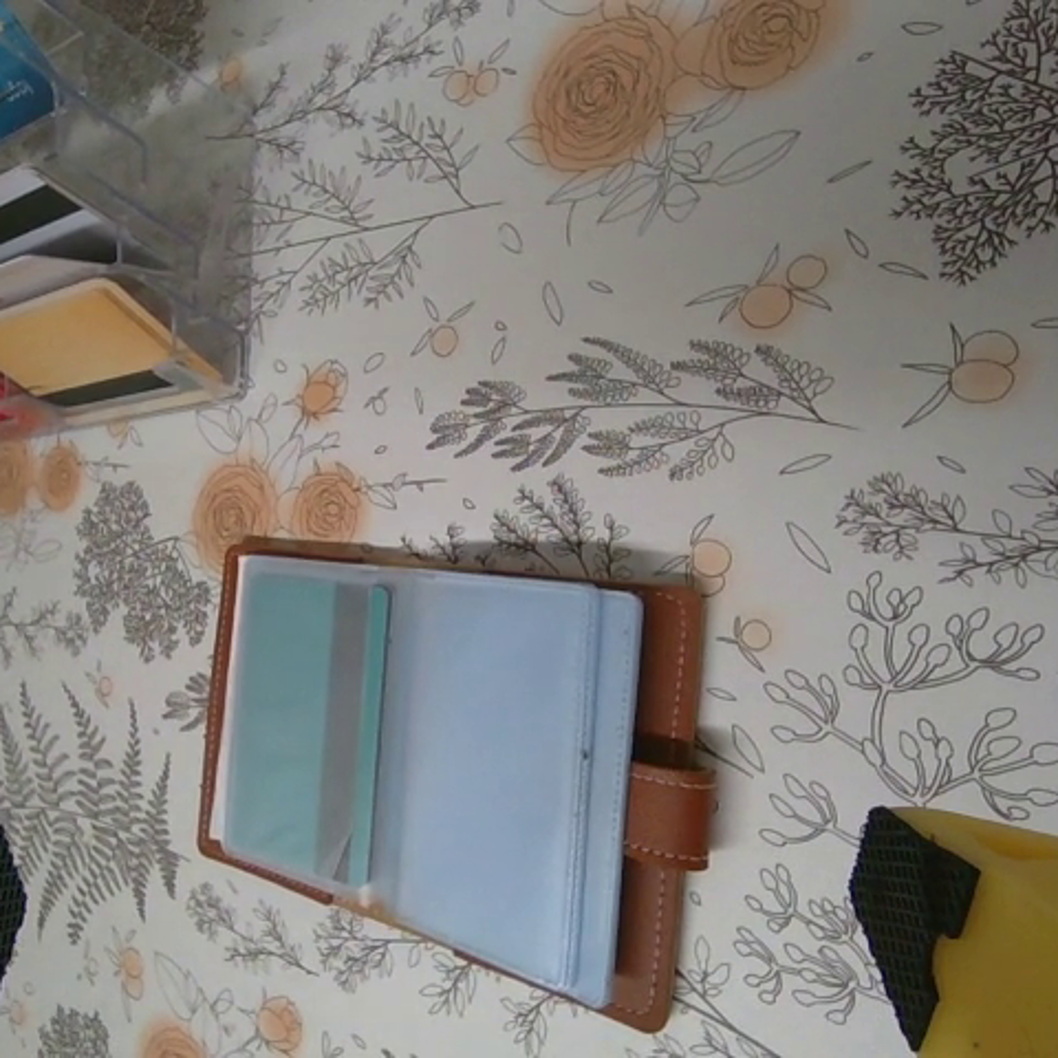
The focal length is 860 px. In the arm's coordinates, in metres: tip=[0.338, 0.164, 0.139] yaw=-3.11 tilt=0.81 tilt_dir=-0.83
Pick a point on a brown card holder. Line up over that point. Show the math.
Brown card holder: at (671, 792)
Where the gripper would land: (745, 744)
Error right in the picture ≈ -0.013 m
Error up in the picture ≈ -0.010 m
Picture right, in the arm's axes = (cos(yaw), sin(yaw)) = (cos(-3.11), sin(-3.11)) = (-1.000, -0.032)
Picture up, in the arm's axes = (-sin(yaw), cos(yaw)) = (0.032, -1.000)
Move = error right × picture right + error up × picture up = -0.013 × (-1.000, -0.032) + (-0.010) × (0.032, -1.000) = (0.013, 0.010) m
Target = tip + move = (0.338, 0.164) + (0.013, 0.010) = (0.351, 0.174) m
Distance to move = √(0.013² + 0.010²) = 0.016 m
Lined up already (within 0.02 m)? 0.016 < 0.02, so yes
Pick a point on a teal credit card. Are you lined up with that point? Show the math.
Teal credit card: at (309, 638)
Where the gripper would land: (745, 744)
Error right in the picture ≈ -0.122 m
Error up in the picture ≈ 0.028 m
Picture right, in the arm's axes = (cos(yaw), sin(yaw)) = (cos(-3.11), sin(-3.11)) = (-1.000, -0.032)
Picture up, in the arm's axes = (-sin(yaw), cos(yaw)) = (0.032, -1.000)
Move = error right × picture right + error up × picture up = -0.122 × (-1.000, -0.032) + 0.028 × (0.032, -1.000) = (0.123, -0.024) m
Target = tip + move = (0.338, 0.164) + (0.123, -0.024) = (0.461, 0.140) m
Distance to move = √(0.123² + (-0.024)²) = 0.125 m
Lined up (within 0.02 m)? 0.125 ≥ 0.02, so no
